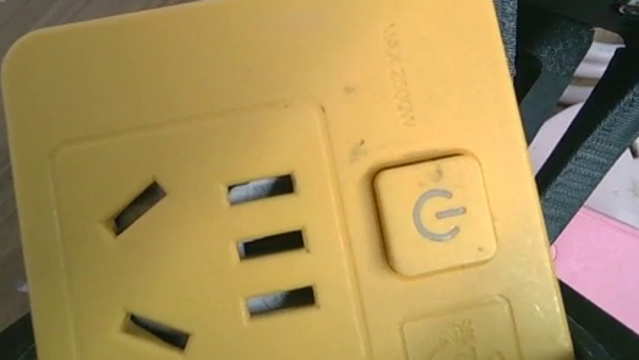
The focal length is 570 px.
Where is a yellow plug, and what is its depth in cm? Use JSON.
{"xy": [282, 229], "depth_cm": 6.5}
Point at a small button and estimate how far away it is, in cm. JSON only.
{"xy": [434, 210], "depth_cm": 6.6}
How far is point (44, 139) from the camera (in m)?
0.065
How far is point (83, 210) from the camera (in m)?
0.064
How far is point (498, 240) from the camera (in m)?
0.068
